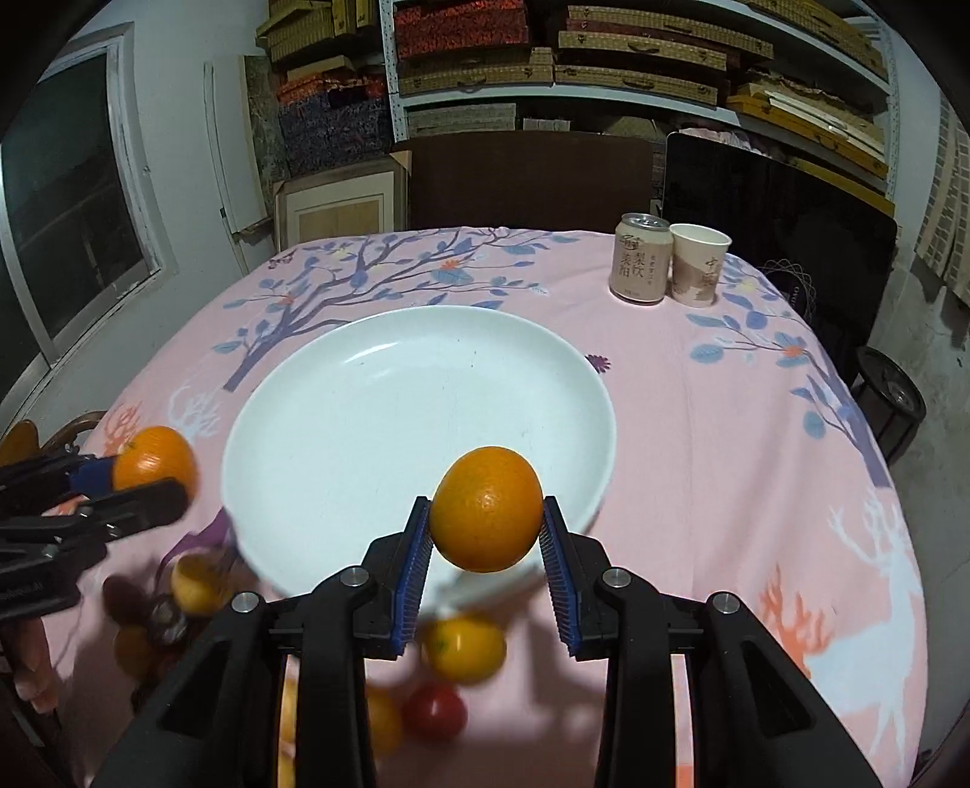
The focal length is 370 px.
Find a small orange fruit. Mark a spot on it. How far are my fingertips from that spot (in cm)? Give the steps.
Where the fingertips would meet: at (490, 516), depth ≈ 12.9 cm
Small orange fruit: at (486, 507), depth ≈ 10.2 cm
Ahead = object depth - fingertip depth = 10.2 - 12.9 = -2.7 cm
Right of the fingertips ≈ -0.1 cm
Down from the fingertips ≈ -1.0 cm
Total distance = √(ahead² + right² + down²) = √((-2.7)² + (-0.1)² + (-1.0)²) = 2.9 cm
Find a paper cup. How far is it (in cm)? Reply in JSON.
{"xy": [698, 247], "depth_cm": 31.6}
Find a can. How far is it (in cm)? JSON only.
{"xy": [644, 242], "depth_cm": 32.6}
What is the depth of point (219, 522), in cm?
21.0
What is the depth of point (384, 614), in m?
0.07
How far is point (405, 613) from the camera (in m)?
0.07
